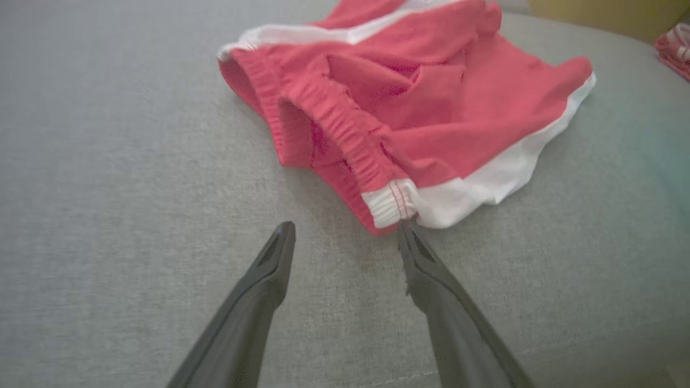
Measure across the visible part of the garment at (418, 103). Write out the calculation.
Physical size ≈ 18.5 cm
Edges: (307, 25), (528, 180)
Apparent size = √((528 - 307)² + (180 - 25)²) = 270 px
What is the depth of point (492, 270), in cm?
15.1
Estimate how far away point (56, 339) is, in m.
0.110
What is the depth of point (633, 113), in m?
0.241
